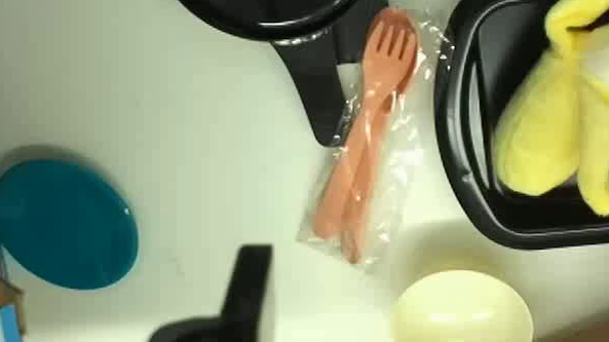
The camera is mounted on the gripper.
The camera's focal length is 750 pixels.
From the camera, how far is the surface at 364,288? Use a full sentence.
The surface at 364,288 lies at roughly 489 mm from the camera.
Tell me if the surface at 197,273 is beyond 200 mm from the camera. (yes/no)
Yes
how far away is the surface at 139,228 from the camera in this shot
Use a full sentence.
Measured from the camera, the surface at 139,228 is 499 mm away.
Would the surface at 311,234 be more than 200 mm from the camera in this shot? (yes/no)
Yes
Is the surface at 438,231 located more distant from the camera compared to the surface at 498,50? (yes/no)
Yes
